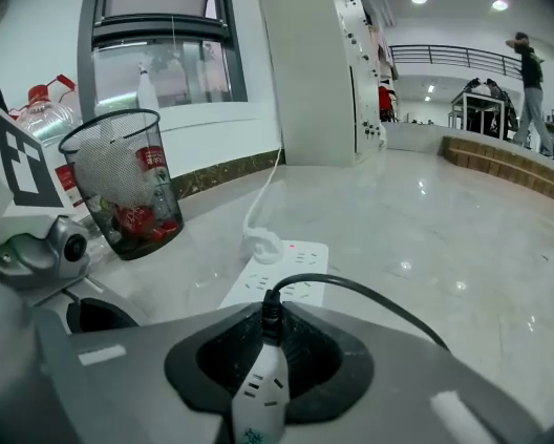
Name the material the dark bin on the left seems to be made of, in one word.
Metal
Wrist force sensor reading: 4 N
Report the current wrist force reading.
4 N
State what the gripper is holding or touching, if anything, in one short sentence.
It seems to be holding a white plug-like piece with a black cable attached.
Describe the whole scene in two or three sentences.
A bright indoor space with a shiny pale floor is seen from low down, with grey robot parts in the foreground and a white power strip on the floor just beyond them. A dark mesh bin holding bottles and other rubbish stands to the left below a window. In the background on the right, a person is near a raised area with a brick-like edge, below a railing.
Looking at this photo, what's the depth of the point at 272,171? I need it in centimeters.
76.1 centimetres.
